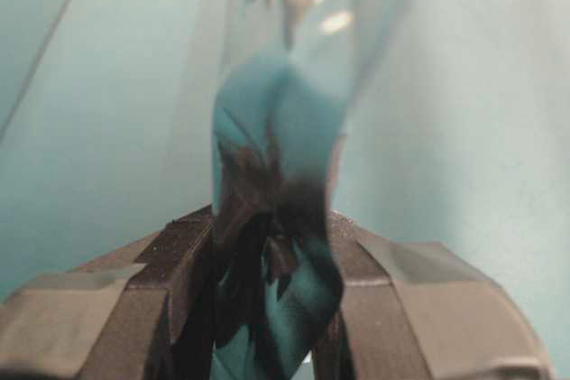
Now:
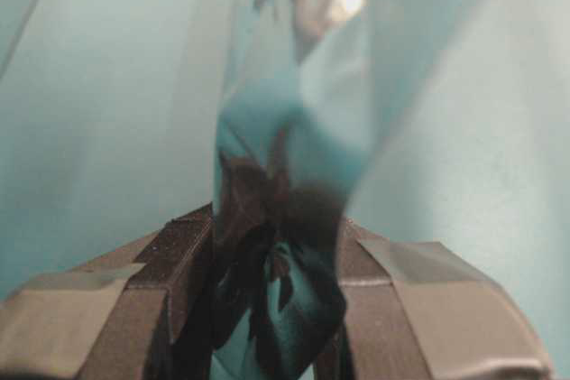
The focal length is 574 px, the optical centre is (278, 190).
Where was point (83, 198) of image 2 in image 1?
[88, 216]
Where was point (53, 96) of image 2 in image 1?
[62, 116]
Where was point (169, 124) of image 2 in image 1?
[175, 144]
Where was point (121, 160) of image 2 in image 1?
[127, 179]
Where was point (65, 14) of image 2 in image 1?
[75, 38]
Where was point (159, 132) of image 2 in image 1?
[165, 152]
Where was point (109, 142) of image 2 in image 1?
[115, 161]
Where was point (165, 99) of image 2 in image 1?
[172, 120]
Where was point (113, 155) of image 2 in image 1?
[119, 174]
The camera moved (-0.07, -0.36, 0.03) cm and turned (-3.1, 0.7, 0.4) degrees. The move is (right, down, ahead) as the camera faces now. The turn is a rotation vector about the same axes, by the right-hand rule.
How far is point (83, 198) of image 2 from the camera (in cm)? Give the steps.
In image 1: (88, 216)
Lens distortion: small
Without the rotation = (88, 216) rotated by (3.1, -0.7, -0.4) degrees = (80, 186)
Shift in y = 186 − 198 = -12 px
Pixels from centre = 186 − 190 = -4 px
Depth = (focal length × move down − pixels from centre × move ahead) / shift = (574 × (-0.36) − (-4) × 0.03) / (-12) = (-206.64 − (-0.12)) / (-12) = -206.52 / (-12) = 17.2 cm
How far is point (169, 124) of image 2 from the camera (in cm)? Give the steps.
In image 1: (175, 144)
Lens distortion: small
Without the rotation = (175, 144) rotated by (3.1, -0.7, -0.4) degrees = (167, 113)
Shift in y = 113 − 124 = -11 px
Pixels from centre = 113 − 190 = -77 px
Depth = (focal length × move down − pixels from centre × move ahead) / shift = (574 × (-0.36) − (-77) × 0.03) / (-11) = (-206.64 − (-2.31)) / (-11) = -204.33 / (-11) = 18.6 cm
